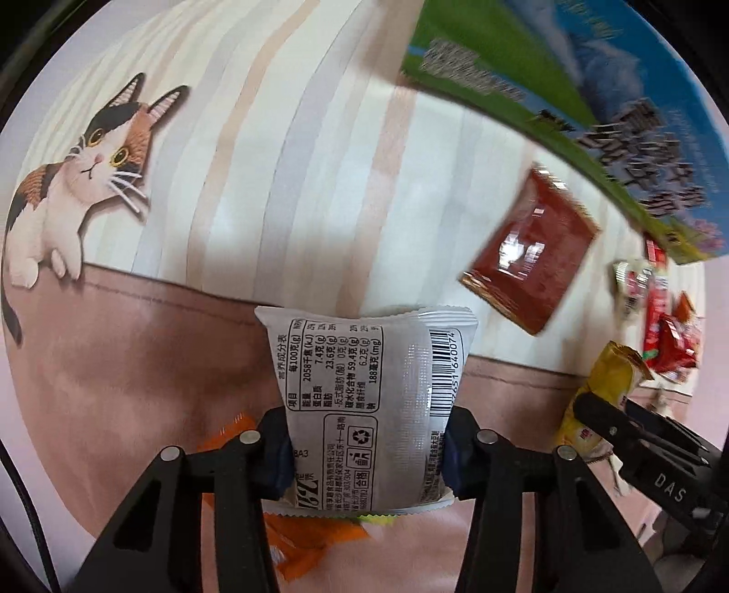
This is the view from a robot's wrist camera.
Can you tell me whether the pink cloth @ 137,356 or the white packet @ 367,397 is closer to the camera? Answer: the white packet
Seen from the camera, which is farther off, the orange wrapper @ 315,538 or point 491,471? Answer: the orange wrapper @ 315,538
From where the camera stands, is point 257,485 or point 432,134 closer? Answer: point 257,485
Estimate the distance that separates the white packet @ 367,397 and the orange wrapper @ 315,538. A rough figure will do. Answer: about 11 cm
